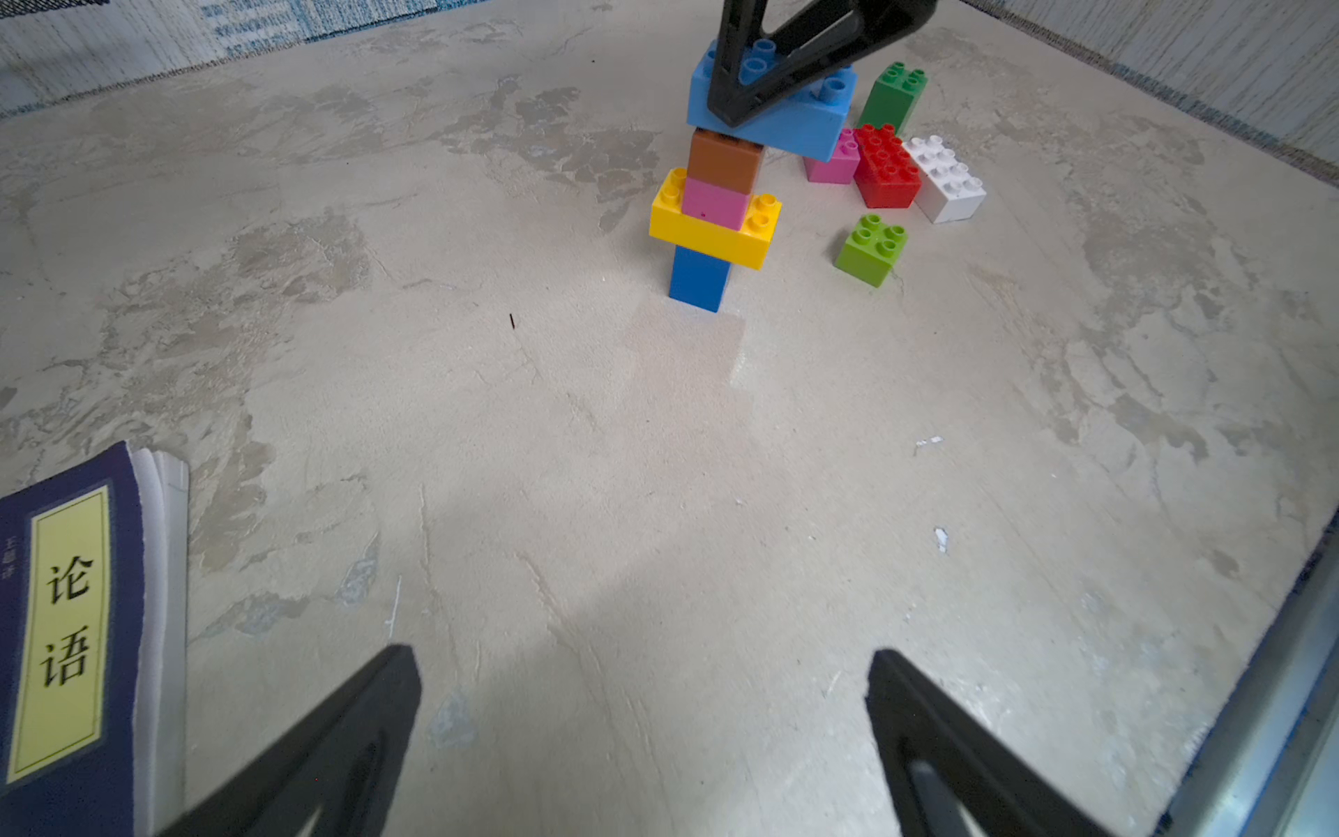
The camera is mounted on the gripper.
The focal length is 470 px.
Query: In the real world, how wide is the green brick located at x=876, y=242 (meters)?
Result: Approx. 0.031 meters.
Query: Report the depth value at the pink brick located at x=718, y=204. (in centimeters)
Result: Approx. 22.9 centimeters.
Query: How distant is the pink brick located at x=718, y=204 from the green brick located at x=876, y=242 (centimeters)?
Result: Approx. 12.4 centimeters.
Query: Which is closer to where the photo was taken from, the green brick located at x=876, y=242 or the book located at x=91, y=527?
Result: The book.
